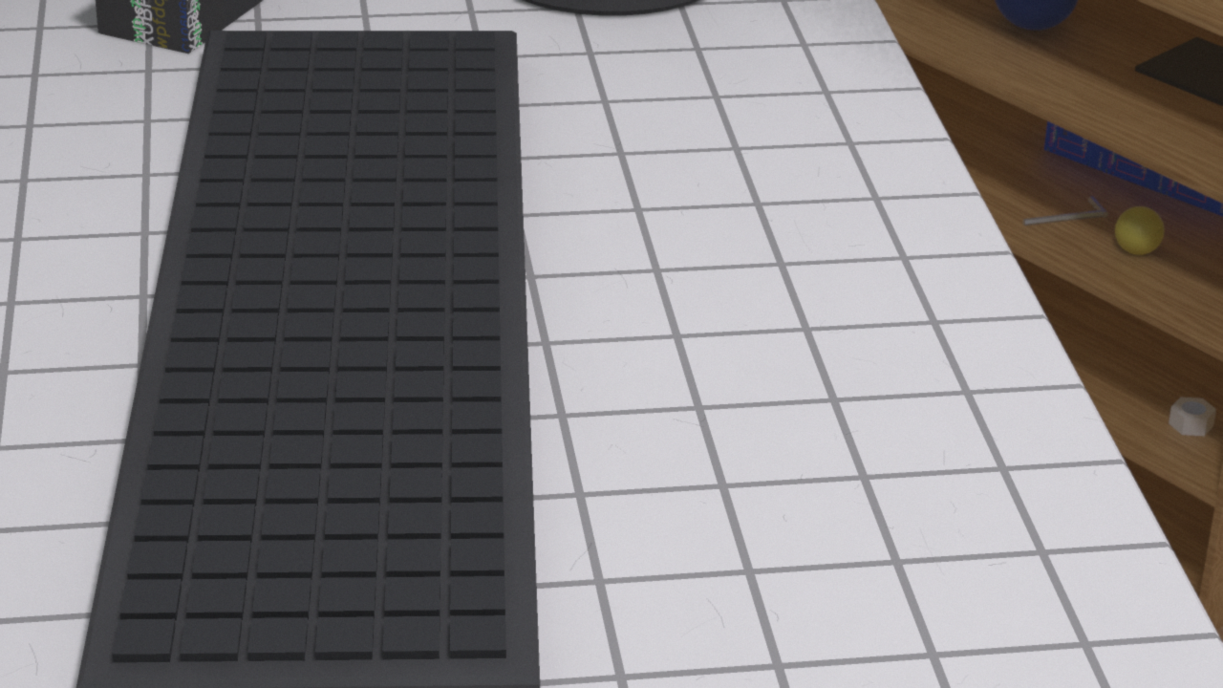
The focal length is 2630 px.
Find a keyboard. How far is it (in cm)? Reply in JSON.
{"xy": [332, 381], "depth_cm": 87.2}
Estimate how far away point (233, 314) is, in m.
0.90
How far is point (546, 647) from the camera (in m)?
0.78
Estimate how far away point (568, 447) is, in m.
0.87
